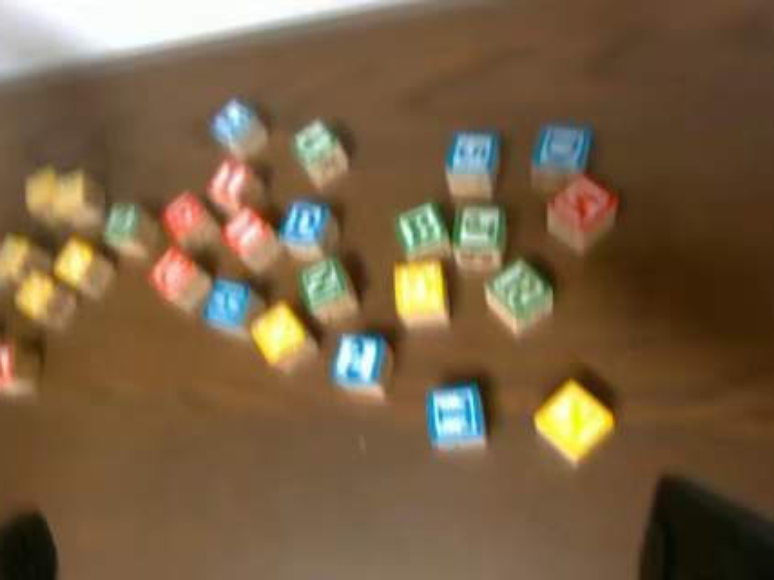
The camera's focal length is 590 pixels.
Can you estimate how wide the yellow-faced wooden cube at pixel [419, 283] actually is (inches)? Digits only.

1.3

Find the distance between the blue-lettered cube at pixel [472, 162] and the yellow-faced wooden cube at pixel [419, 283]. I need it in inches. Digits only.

3.6

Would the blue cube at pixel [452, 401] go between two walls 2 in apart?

yep

